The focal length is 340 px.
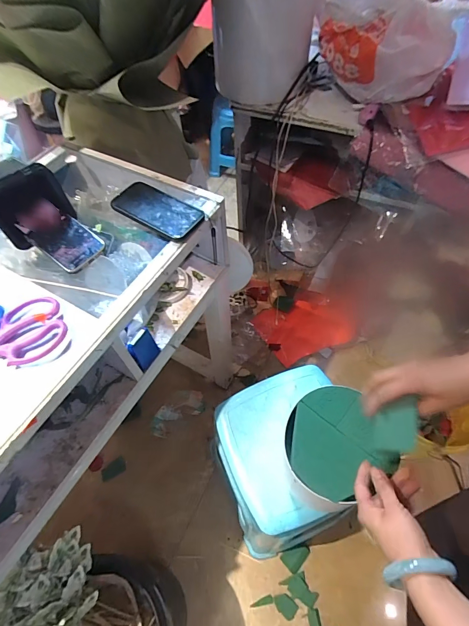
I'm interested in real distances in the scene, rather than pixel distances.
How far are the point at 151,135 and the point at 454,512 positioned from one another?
99.7 centimetres

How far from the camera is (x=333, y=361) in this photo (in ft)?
4.095

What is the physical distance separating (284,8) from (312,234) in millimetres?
540

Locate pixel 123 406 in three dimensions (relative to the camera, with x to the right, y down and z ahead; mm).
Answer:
(-190, 161, 580)

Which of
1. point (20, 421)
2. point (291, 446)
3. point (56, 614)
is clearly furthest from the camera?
point (56, 614)

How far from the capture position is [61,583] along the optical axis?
60.5cm

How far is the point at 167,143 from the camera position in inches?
33.92

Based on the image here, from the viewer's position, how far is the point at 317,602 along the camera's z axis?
876 millimetres

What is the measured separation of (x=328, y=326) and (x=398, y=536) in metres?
0.942

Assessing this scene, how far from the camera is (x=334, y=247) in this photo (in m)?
1.041

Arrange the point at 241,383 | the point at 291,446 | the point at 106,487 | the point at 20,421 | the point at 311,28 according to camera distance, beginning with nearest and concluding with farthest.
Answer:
the point at 20,421, the point at 291,446, the point at 311,28, the point at 106,487, the point at 241,383

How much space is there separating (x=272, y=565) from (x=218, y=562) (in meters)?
0.147

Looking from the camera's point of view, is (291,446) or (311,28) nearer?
(291,446)

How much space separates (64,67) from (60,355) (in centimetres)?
54.6

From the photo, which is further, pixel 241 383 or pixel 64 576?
pixel 241 383

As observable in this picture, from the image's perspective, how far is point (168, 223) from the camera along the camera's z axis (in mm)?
552

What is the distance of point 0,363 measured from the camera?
1.441 feet

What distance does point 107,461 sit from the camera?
1.053 meters

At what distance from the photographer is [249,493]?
63.9cm

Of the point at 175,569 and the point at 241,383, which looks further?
the point at 241,383

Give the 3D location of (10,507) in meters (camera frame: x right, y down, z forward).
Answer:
(-0.328, 0.285, 0.497)

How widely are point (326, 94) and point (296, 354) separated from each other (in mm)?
812

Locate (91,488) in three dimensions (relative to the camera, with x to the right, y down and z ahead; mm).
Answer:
(-427, 521, 1010)
